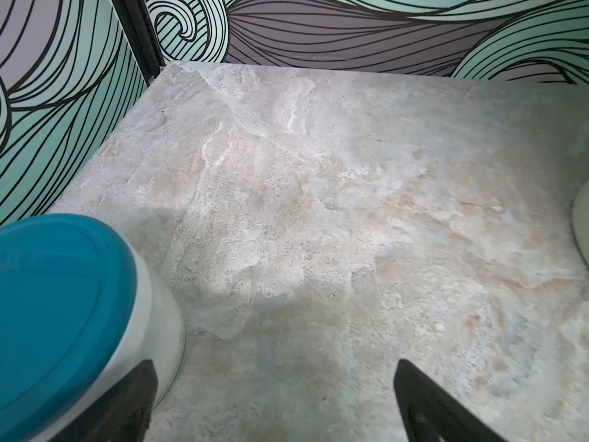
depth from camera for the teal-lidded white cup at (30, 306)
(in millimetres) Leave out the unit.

83

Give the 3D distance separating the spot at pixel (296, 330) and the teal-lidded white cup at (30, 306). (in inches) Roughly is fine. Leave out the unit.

5

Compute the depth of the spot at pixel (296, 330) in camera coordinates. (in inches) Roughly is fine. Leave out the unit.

6

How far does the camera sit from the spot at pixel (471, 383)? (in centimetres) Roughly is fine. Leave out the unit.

15

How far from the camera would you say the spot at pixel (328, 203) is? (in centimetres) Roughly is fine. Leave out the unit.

22

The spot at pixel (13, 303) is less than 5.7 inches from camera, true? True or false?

true

